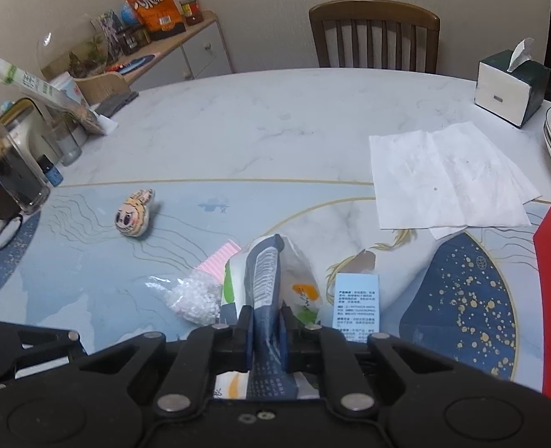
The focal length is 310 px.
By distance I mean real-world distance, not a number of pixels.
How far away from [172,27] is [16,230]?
85.8 cm

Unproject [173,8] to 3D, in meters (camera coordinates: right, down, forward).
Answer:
(-0.344, -0.757, 0.851)

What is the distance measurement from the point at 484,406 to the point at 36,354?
209 millimetres

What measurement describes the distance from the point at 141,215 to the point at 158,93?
41.7cm

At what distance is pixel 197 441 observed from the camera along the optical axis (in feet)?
0.15

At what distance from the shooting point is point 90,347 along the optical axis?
243mm

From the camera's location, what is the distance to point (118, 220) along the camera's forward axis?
12.50 inches

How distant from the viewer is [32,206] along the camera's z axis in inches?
16.65

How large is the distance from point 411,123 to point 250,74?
1.097 ft

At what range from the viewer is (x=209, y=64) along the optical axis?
1020 millimetres

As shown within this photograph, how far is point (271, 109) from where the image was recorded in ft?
1.47

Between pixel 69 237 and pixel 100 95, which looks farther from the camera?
pixel 100 95

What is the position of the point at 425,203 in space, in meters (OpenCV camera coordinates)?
(0.146, -0.022, 0.280)

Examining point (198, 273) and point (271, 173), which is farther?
point (271, 173)

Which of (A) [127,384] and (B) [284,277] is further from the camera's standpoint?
(B) [284,277]

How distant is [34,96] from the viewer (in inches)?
15.73

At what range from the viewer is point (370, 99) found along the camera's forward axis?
42.1 cm

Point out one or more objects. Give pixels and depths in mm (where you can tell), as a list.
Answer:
- pink header (219,260)
- tissue box (507,88): 315 mm
- plush face toy (135,214): 311 mm
